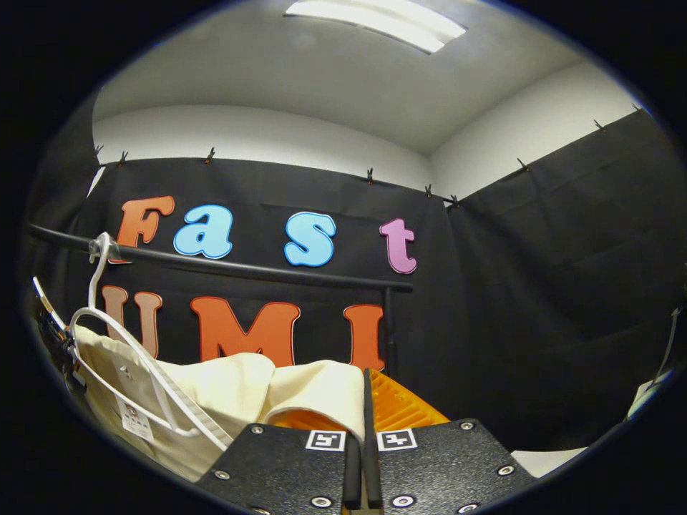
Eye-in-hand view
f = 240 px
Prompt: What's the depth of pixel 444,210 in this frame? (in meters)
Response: about 1.253 meters

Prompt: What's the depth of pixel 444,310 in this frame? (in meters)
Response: about 0.947 meters

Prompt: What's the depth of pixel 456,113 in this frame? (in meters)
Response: about 1.584 meters

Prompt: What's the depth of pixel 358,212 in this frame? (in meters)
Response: about 1.010 meters

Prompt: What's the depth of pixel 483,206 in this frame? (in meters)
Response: about 1.131 meters

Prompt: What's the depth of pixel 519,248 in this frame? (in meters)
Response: about 0.883 meters

